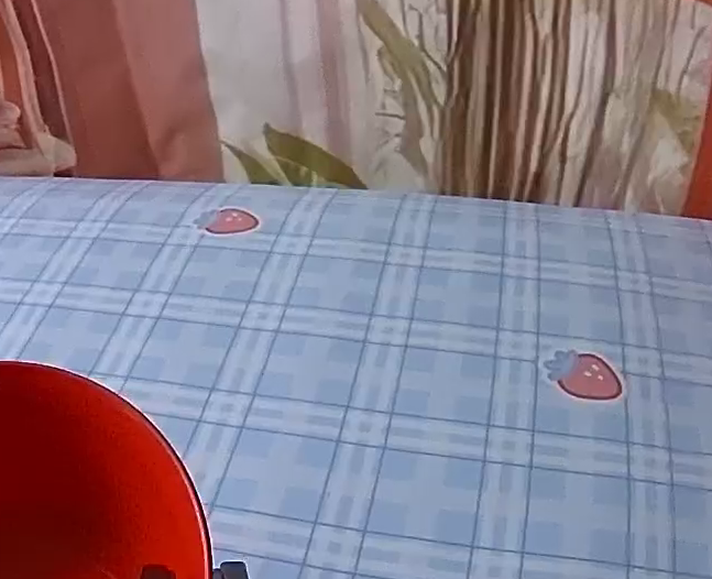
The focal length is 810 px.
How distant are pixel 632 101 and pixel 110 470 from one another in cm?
35.6

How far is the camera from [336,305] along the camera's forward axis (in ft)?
1.152

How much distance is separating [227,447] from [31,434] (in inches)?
4.69

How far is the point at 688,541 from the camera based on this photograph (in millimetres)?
257

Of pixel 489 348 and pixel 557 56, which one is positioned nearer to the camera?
pixel 489 348

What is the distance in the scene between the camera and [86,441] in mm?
176

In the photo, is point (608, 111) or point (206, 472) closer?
point (206, 472)

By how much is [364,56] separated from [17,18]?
0.231 metres

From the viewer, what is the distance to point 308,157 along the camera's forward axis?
51.8cm

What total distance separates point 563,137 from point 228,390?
0.258m

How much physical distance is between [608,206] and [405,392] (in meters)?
0.229

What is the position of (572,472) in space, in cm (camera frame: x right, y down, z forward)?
(7.8, 6.2, 28.1)

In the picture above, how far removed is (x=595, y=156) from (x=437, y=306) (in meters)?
0.174

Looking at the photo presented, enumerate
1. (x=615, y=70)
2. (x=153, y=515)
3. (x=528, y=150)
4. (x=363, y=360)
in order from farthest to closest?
(x=528, y=150) > (x=615, y=70) > (x=363, y=360) > (x=153, y=515)

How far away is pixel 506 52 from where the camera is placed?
440 mm

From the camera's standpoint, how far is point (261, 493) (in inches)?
10.89

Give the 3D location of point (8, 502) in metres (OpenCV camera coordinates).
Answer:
(-0.084, 0.052, 0.184)

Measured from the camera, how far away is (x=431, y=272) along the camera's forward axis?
367 millimetres

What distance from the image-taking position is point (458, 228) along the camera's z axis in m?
0.398

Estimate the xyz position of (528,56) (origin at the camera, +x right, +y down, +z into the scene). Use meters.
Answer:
(0.098, -0.128, 0.438)

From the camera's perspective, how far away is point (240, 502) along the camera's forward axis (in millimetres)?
274

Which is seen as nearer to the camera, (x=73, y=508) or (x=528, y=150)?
(x=73, y=508)

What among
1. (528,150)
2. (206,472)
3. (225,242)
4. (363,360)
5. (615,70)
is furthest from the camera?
(528,150)
